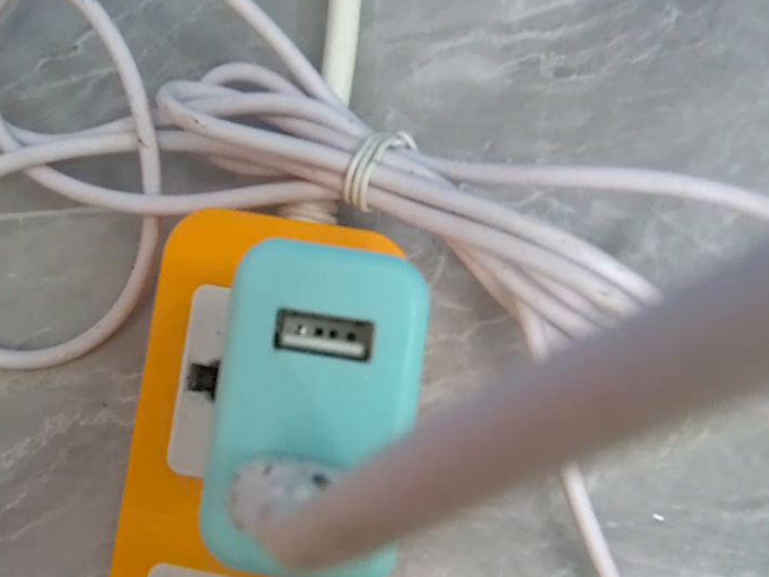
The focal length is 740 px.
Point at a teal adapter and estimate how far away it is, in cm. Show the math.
Pixel: (329, 309)
Edge pixels: (216, 399), (410, 428)
Apparent span = √((410 - 216)² + (428 - 399)²) = 196 px
True span ≈ 2.6 cm
Distance = focal length × true span / apparent span = 740 × 2.6 / 196 = 9.8 cm
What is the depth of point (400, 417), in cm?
9.6
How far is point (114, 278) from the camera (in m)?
0.18
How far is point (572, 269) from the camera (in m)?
0.15
